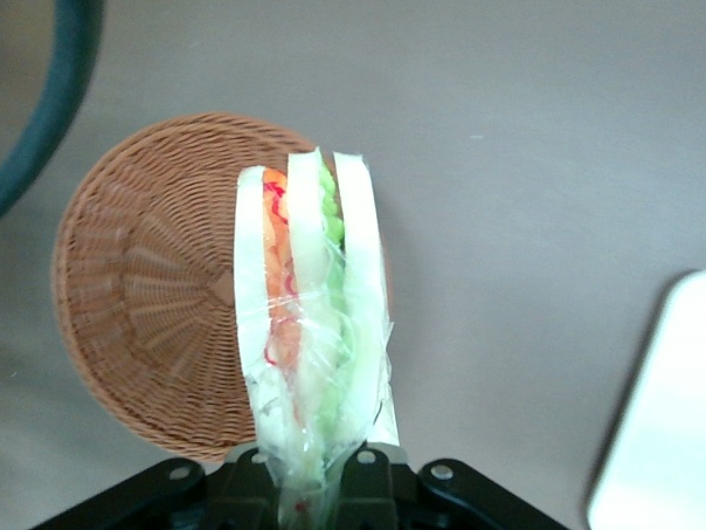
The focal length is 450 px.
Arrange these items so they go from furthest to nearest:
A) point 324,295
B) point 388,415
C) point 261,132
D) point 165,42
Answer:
point 165,42 → point 261,132 → point 388,415 → point 324,295

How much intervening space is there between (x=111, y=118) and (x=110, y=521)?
42.8 centimetres

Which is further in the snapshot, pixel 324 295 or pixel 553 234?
pixel 553 234

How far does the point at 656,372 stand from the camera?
1.271 ft

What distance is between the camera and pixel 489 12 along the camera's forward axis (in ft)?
1.25

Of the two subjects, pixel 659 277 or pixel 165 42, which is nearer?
pixel 659 277

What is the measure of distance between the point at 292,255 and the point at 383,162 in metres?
0.28

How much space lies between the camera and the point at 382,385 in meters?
0.16

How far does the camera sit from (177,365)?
1.419ft

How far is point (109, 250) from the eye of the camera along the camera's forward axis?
41.8 cm

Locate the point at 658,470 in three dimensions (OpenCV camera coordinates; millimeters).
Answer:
(274, 184, 394)

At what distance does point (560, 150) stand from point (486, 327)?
165 mm

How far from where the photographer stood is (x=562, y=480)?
0.41 metres

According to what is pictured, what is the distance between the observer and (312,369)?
135mm

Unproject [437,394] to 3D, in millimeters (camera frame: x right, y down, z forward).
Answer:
(79, 121, 417)

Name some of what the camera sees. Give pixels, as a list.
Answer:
- clear-wrapped triangular wedge sandwich (309, 328)

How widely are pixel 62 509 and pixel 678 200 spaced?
0.67m

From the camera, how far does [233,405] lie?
42.6cm
